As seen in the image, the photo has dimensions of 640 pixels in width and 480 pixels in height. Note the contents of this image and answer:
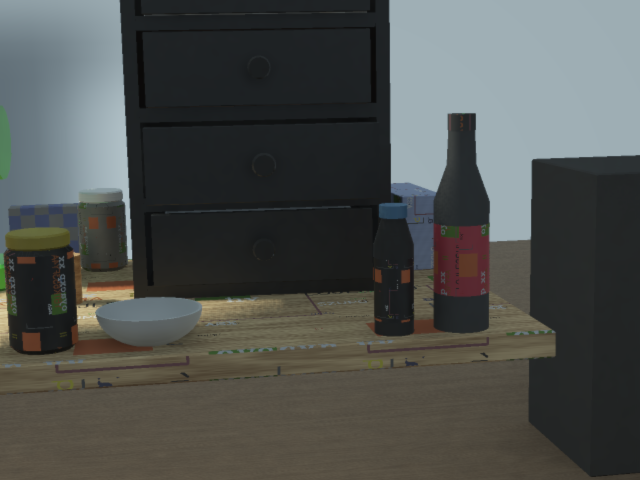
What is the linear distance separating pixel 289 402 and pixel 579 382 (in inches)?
38.23

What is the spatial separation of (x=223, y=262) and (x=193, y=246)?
42 millimetres

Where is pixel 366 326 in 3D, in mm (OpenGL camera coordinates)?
(51, -95, -1171)

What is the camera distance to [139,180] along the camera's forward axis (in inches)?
51.34

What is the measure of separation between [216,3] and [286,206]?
0.260m

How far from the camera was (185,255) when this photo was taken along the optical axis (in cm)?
131.3

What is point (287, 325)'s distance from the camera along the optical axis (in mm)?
1183

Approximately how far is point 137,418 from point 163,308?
2.079 metres

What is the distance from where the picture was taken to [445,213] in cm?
112.0

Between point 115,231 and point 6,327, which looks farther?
point 115,231

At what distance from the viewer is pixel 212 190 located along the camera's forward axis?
1.234 meters

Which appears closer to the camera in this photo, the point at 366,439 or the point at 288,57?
the point at 288,57

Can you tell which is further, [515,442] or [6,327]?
[515,442]

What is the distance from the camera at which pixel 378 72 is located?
4.299 feet

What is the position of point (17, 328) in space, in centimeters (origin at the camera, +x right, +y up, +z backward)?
(-30.5, -8.9, -107.4)

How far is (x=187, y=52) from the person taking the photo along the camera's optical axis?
4.179ft

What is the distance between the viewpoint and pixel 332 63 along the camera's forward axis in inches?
50.86
